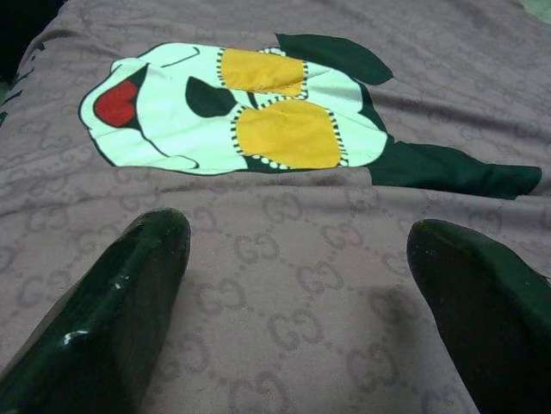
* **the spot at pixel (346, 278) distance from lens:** 12.5 cm
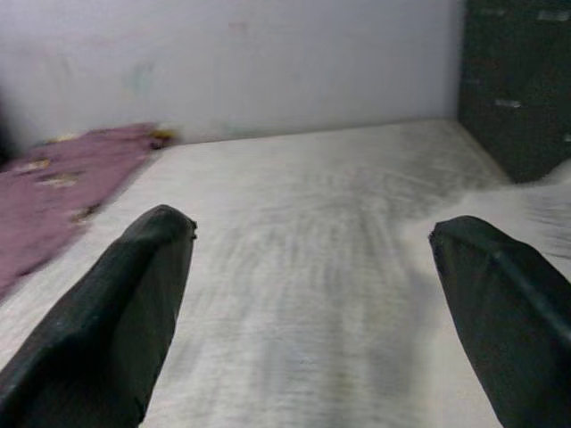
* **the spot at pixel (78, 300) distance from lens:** 6.0 cm
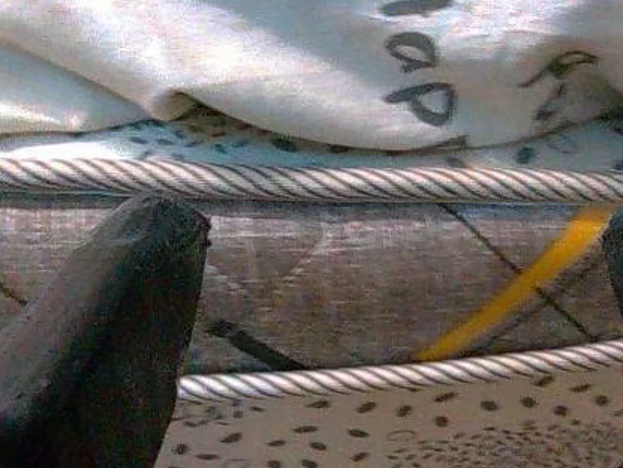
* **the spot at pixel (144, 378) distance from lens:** 7.9 cm
